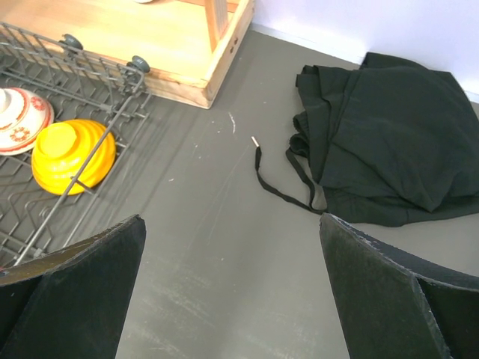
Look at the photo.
Which way should the red-white bowl at pixel (25, 114) slide to reach the farther side edge of the photo, left or right? right
Which side of the red-white bowl at pixel (25, 114) would you tap to send it toward the middle of the picture, right or left? left
